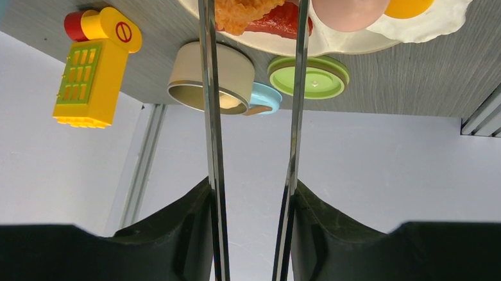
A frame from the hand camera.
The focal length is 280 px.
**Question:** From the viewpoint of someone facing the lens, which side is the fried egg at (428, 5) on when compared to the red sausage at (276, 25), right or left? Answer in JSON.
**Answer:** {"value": "left"}

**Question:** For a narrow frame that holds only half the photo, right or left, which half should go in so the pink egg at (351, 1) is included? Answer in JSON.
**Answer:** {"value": "right"}

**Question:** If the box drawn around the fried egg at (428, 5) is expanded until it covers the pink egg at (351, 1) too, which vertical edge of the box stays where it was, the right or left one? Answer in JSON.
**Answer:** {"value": "right"}

